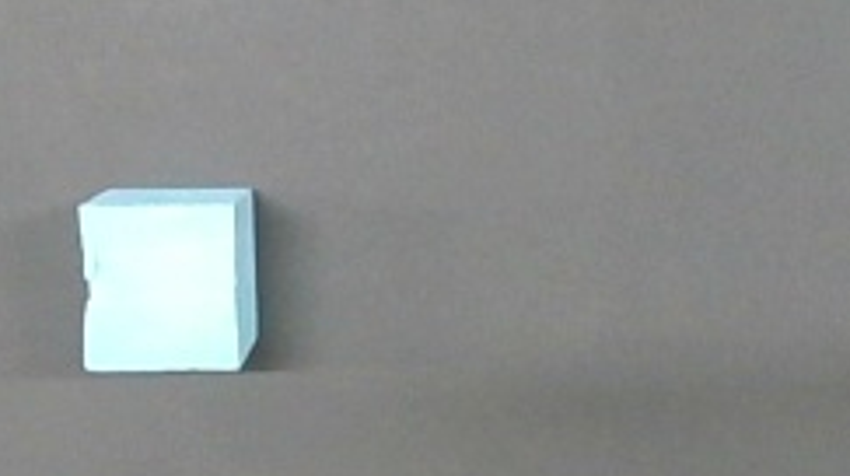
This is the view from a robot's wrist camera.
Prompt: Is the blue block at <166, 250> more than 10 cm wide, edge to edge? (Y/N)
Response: N

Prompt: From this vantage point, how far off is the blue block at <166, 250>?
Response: About 49.0 cm from the camera.

